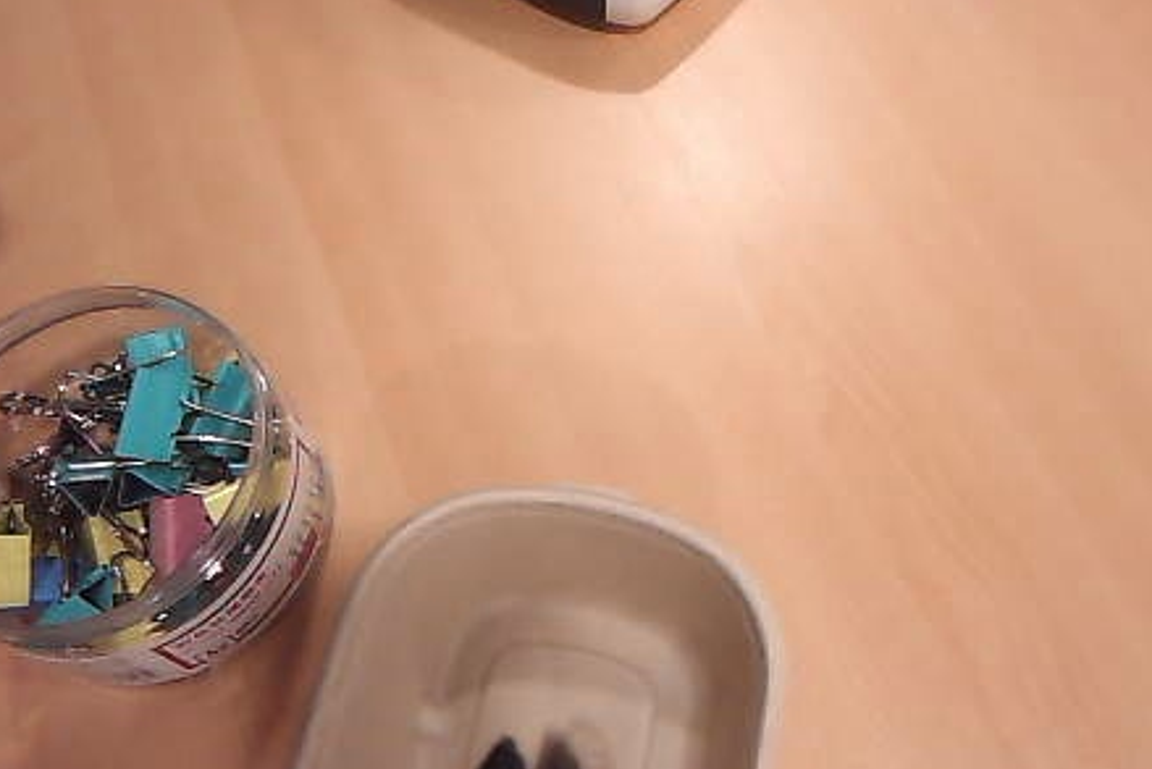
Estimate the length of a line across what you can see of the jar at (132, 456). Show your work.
Real size ~ 10.3 cm
Edges: (72, 665), (179, 298)
Size in pixels = sqrt((179 - 72)**2 + (665 - 298)**2) = 382 px
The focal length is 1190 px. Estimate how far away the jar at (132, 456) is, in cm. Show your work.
Depth = focal length * real size / size in pixels = 1190 * 10.3 / 382 = 32.1 cm
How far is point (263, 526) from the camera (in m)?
0.322
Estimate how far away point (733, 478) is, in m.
0.375
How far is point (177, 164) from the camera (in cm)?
44.0
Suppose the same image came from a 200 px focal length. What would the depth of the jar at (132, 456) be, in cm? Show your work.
Depth = focal length * real size / size in pixels = 200 * 10.3 / 382 = 5.4 cm
